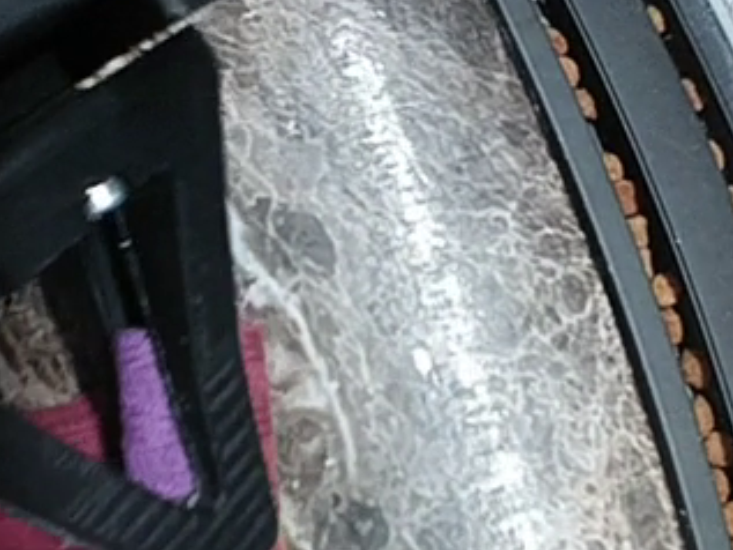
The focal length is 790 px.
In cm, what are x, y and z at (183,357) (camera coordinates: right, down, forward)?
(-2.5, 1.1, 10.7)

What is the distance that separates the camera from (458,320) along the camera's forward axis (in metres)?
0.152

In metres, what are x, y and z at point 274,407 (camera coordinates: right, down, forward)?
(-0.017, 0.024, 0.143)

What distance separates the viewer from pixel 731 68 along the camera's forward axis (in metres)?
0.178

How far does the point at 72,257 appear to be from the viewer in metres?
0.115

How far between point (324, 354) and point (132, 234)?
0.053 m

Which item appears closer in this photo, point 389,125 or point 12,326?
point 12,326

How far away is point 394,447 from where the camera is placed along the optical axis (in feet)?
0.473

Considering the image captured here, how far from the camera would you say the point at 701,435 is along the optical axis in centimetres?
15.4

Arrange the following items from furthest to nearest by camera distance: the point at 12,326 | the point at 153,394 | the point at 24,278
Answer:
the point at 12,326 → the point at 153,394 → the point at 24,278

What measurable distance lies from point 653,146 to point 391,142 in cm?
5.9

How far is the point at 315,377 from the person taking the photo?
0.478ft

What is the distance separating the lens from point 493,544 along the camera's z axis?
14.2cm

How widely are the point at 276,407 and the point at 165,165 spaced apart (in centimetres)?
6.2

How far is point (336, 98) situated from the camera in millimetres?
161

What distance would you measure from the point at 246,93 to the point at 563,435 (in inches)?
3.66

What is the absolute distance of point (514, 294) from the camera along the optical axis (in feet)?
0.510

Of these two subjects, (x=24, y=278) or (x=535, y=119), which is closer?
(x=24, y=278)

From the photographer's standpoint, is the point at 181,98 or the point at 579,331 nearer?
the point at 181,98

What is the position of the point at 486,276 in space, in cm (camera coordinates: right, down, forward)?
(2.4, 0.0, 15.6)

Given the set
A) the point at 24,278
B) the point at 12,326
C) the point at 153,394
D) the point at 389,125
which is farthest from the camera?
the point at 389,125

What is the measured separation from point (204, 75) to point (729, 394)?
125mm

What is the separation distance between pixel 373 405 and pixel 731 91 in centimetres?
11.6
